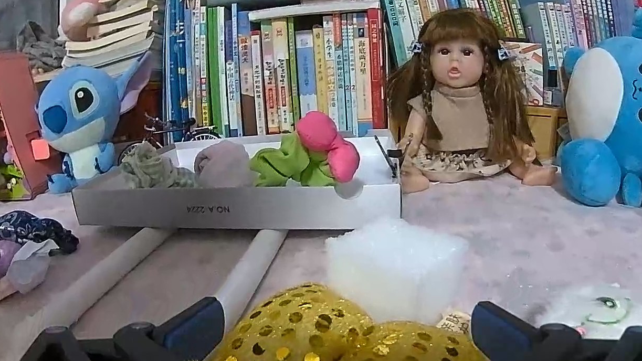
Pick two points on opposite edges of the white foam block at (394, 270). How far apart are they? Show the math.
Physical size: about 7.2 cm
Edges: (326, 256), (459, 285)
Size in pixels = sqrt((459 - 326)^2 + (285 - 256)^2) = 136 px
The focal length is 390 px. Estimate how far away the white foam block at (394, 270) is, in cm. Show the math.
Distance from the camera = focal length * physical size / size in pixels = 390 * 7.2 / 136 = 20.6 cm
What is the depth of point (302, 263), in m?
0.277
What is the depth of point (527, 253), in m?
0.283
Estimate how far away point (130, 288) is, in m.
0.240
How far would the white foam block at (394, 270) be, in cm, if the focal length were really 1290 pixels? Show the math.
Distance from the camera = focal length * physical size / size in pixels = 1290 * 7.2 / 136 = 68.3 cm
